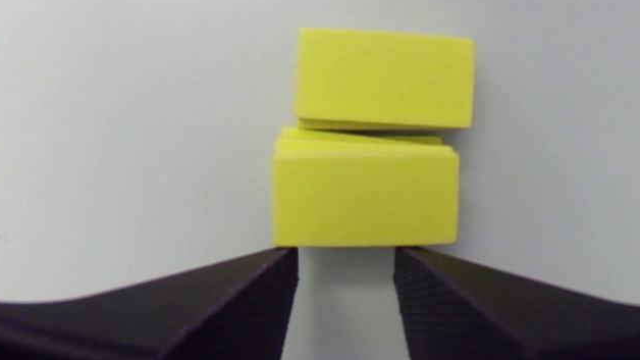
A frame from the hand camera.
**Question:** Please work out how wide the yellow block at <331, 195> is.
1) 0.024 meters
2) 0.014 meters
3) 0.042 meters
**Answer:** 1

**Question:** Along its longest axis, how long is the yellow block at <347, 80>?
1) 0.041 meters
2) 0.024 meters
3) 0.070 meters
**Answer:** 1

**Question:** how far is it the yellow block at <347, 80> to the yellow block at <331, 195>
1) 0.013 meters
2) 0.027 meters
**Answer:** 2

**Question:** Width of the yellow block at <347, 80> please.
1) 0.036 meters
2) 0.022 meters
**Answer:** 2

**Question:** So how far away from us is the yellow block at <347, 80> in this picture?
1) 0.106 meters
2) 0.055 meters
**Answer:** 1

